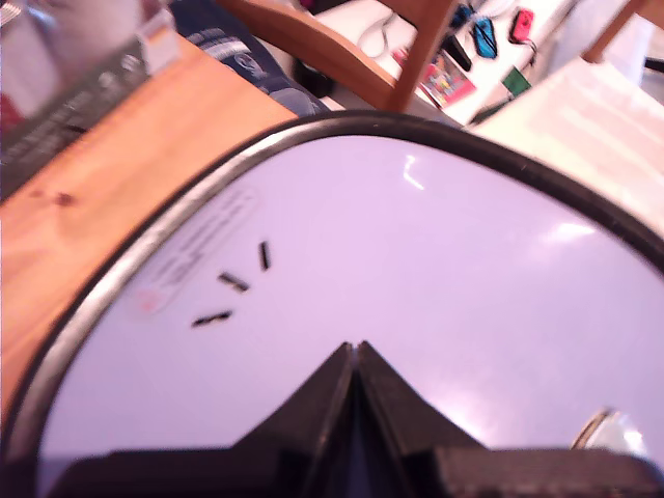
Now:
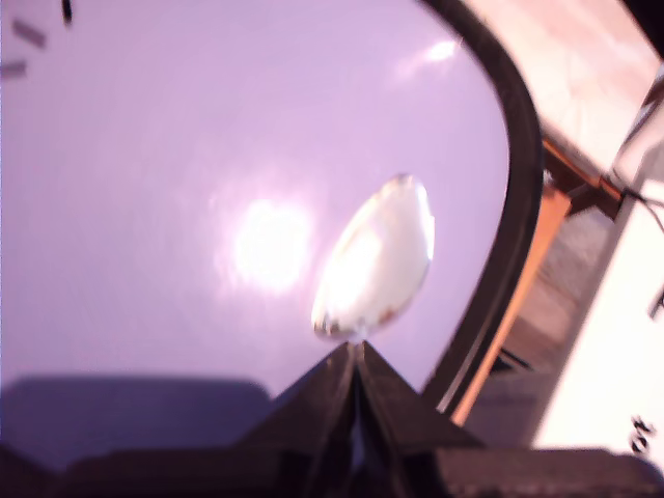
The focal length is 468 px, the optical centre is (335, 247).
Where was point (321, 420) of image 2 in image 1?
on the gripper
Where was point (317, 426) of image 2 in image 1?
on the gripper
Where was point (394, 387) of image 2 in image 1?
on the gripper
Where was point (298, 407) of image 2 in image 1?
on the gripper
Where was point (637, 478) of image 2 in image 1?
on the gripper
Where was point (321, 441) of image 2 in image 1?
on the gripper
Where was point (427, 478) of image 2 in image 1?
on the gripper
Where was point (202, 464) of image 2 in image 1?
on the gripper
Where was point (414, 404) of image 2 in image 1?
on the gripper
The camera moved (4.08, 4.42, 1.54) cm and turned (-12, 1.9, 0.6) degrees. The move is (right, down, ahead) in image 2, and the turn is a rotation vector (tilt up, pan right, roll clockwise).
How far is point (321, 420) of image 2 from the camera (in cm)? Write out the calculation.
Match in image 1: it moves with the camera, so can't triangulate
Depth by eye ≈ 8.9 cm
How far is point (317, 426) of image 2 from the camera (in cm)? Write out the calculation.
Match in image 1: it moves with the camera, so can't triangulate
Depth by eye ≈ 8.7 cm
